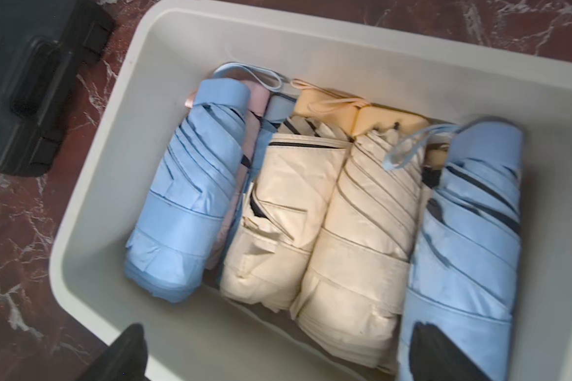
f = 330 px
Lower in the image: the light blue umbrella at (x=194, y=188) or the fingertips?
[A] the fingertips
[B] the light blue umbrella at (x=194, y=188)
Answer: A
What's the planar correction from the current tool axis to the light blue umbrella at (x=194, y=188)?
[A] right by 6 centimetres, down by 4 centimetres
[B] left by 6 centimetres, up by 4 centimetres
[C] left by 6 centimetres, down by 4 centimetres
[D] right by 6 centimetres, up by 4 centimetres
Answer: C
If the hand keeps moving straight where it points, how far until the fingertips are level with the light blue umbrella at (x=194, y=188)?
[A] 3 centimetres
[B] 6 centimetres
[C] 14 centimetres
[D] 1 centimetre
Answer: C
